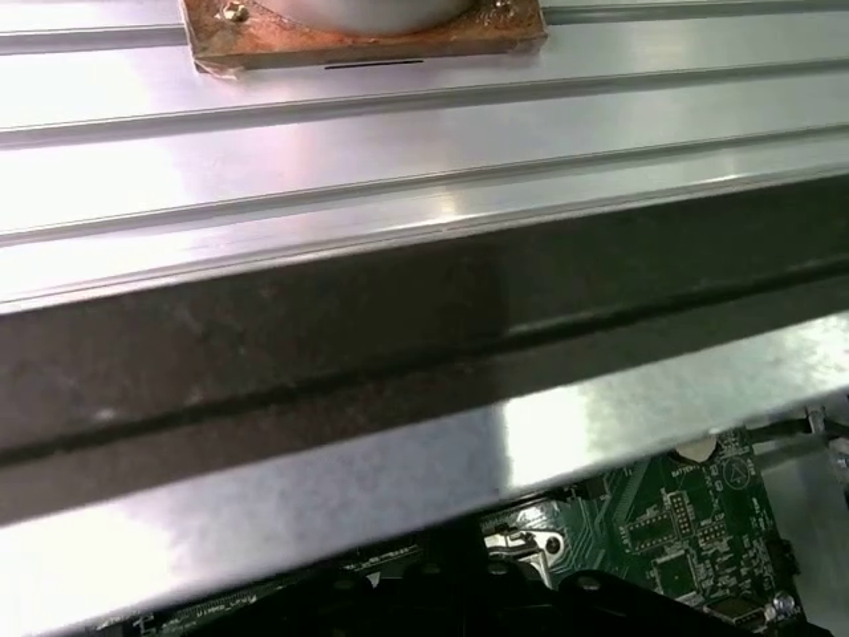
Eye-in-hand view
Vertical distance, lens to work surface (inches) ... 8
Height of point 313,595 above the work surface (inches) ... 5
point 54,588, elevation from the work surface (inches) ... 7
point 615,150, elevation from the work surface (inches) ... 0
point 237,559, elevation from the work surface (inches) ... 7
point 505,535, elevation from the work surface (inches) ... 1
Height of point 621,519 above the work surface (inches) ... 1
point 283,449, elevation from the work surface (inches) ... 7
